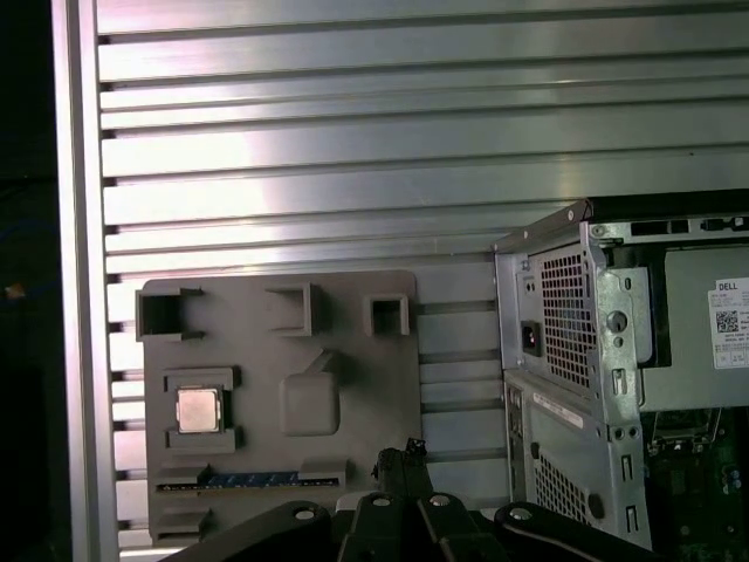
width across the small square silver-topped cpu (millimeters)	33
